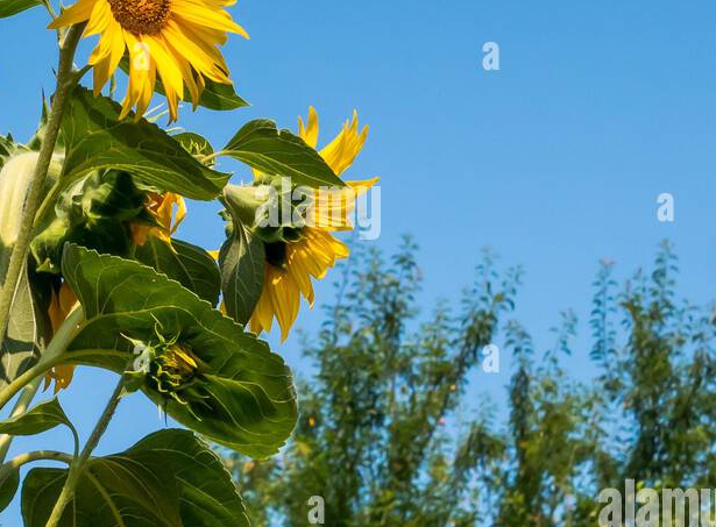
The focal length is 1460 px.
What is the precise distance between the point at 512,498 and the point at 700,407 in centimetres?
303

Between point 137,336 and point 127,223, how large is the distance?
283mm

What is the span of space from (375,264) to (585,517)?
3.91 metres

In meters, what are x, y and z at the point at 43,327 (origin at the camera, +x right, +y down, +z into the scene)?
(-0.41, 0.08, 1.91)

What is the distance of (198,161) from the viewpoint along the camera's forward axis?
1692 millimetres

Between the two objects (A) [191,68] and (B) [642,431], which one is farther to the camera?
(B) [642,431]

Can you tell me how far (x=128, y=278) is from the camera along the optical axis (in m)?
1.58

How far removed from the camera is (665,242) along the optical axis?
56.5 ft

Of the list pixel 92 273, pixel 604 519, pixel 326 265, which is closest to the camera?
pixel 92 273

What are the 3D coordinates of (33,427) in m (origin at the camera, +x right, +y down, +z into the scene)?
(-0.35, 0.18, 1.58)

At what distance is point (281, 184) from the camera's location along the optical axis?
6.43 ft

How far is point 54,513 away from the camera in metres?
1.53

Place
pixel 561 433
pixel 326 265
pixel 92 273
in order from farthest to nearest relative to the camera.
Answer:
pixel 561 433 > pixel 326 265 > pixel 92 273

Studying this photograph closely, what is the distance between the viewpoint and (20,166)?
1806mm

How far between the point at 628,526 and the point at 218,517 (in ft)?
33.4

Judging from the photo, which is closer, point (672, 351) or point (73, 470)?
point (73, 470)

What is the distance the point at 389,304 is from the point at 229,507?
1416 centimetres

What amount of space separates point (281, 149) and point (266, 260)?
9.1 inches

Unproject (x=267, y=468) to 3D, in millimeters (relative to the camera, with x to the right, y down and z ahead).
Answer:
(-859, 1935, 13772)

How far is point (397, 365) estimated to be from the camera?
15.6 m

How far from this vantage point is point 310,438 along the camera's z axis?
15.0 m

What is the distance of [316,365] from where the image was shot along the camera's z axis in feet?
51.1
